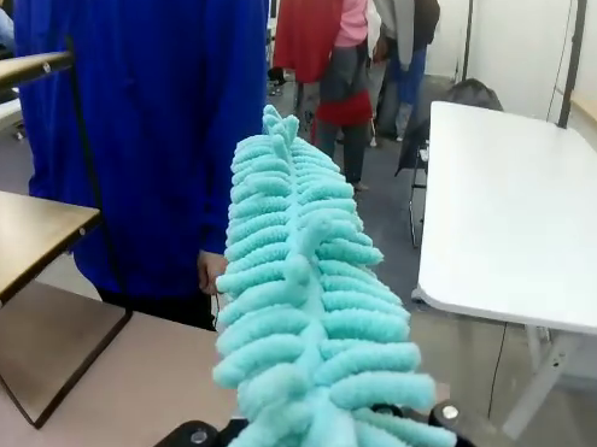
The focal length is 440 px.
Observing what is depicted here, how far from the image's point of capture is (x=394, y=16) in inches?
112.52

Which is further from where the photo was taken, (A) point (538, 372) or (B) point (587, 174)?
(B) point (587, 174)

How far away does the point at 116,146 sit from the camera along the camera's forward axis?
2.013ft

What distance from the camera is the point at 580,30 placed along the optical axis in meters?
1.225

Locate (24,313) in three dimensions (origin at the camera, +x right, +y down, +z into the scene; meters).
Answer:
(-0.394, 0.126, 0.528)

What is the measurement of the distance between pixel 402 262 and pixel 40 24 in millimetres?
1808

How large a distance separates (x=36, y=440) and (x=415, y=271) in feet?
5.956

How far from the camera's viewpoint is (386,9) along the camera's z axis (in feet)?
9.277

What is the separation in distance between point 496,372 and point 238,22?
4.745ft

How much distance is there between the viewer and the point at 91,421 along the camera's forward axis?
387mm

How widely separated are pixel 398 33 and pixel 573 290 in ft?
9.136

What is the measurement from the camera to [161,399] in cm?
42.2

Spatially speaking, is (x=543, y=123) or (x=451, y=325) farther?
(x=451, y=325)

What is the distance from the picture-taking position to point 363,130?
2.447m

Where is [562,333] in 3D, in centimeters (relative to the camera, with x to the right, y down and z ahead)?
(43.1, 17.3, 59.9)

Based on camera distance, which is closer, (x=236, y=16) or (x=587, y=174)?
(x=236, y=16)

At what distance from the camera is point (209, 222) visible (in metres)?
0.684
